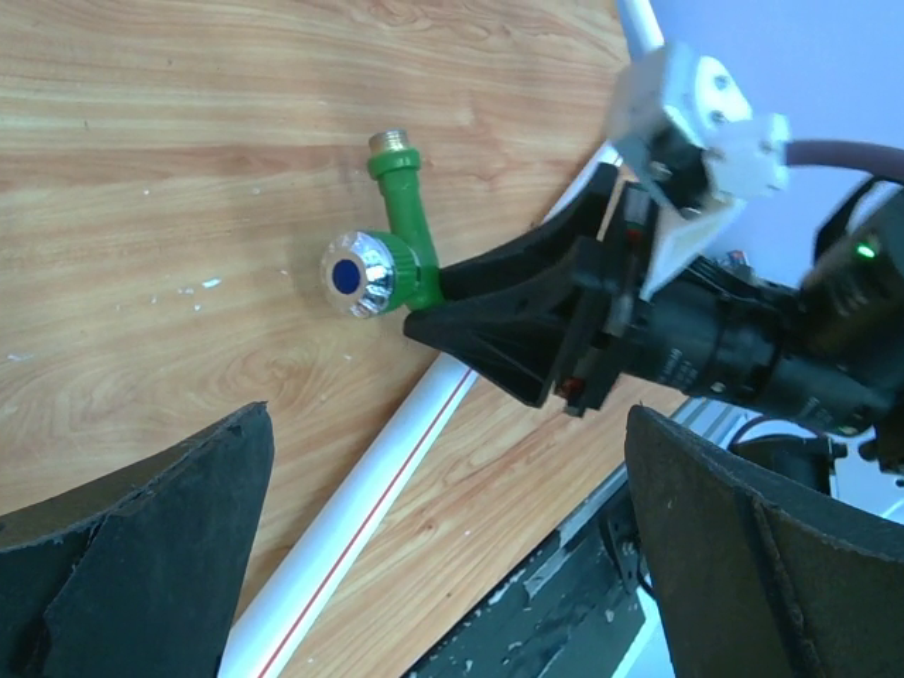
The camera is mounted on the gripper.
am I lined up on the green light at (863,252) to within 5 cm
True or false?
false
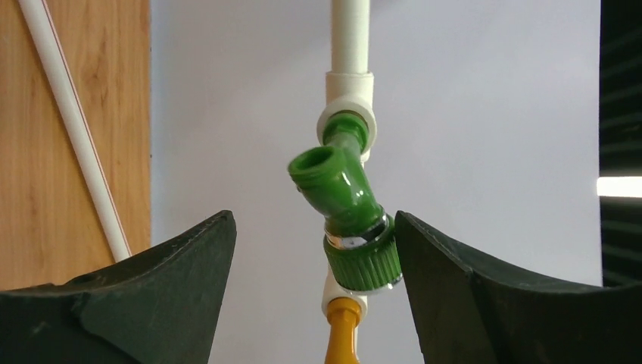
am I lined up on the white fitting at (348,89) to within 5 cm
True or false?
true
